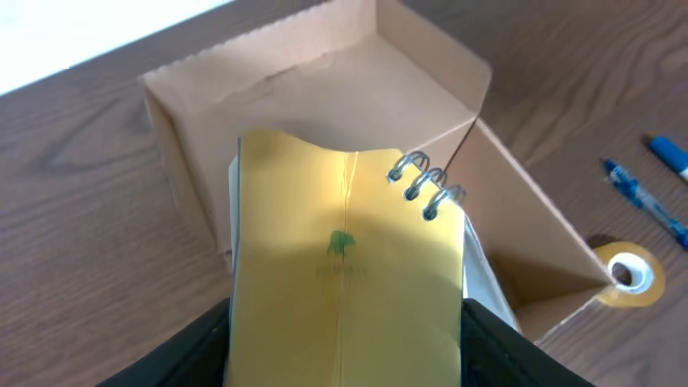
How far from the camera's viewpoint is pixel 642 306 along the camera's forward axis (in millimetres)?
277

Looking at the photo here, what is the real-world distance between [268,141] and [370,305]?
1.90 inches

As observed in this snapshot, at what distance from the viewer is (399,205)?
89 millimetres

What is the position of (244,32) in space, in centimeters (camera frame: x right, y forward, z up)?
(-11.6, 39.6, 18.4)

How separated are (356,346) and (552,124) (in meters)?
0.367

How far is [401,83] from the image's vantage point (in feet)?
0.892

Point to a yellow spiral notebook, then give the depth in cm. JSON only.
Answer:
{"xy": [344, 268], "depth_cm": 8.4}

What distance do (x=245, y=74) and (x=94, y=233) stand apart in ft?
0.640

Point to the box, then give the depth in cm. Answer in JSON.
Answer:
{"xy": [290, 65], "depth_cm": 28.6}

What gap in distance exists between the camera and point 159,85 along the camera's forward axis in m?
0.251

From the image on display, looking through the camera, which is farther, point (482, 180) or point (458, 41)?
point (458, 41)

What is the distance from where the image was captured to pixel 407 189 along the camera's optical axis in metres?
0.090

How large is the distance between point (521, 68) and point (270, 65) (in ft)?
0.919

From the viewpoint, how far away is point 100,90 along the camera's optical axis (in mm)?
361

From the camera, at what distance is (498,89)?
1.230 ft

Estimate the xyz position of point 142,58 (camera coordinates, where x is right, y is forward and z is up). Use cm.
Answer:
(-22.3, 37.8, 14.8)

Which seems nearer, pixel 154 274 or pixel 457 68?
pixel 457 68

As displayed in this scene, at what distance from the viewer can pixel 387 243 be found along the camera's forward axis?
8.6 cm

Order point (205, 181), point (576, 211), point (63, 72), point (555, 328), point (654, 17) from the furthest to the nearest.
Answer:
point (654, 17) > point (63, 72) > point (576, 211) > point (205, 181) > point (555, 328)
